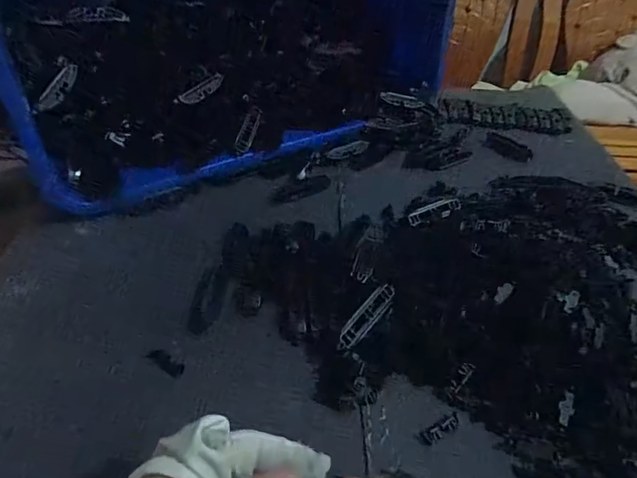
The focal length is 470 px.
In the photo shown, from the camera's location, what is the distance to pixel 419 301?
1.451 ft

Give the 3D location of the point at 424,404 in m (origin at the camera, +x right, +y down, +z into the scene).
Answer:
(0.089, 0.139, 0.390)

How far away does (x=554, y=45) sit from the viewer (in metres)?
1.46

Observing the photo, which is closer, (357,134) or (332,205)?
(332,205)

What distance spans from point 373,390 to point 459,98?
1.959ft

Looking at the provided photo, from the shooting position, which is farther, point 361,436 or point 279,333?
point 279,333

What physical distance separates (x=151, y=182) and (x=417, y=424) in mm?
418

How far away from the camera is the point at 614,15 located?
1.43 meters

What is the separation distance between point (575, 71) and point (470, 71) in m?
0.32

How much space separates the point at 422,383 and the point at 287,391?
11.7 cm

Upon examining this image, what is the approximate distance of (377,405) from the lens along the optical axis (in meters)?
0.39

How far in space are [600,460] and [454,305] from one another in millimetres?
158

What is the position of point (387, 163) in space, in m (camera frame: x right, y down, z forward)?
(0.101, -0.112, 0.684)

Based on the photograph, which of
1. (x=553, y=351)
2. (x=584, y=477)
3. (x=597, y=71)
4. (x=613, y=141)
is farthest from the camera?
(x=597, y=71)

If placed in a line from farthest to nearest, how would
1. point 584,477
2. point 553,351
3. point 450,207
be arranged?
1. point 450,207
2. point 553,351
3. point 584,477

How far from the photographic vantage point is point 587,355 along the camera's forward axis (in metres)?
0.39

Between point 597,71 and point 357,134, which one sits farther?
point 597,71

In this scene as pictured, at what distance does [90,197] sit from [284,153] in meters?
0.25

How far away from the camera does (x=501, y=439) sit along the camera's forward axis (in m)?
0.37

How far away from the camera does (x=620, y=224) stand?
56.4 centimetres

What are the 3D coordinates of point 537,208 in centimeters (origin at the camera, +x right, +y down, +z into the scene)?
(25.9, -3.6, 55.0)

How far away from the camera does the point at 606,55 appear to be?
56.84 inches

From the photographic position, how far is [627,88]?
136.6 centimetres
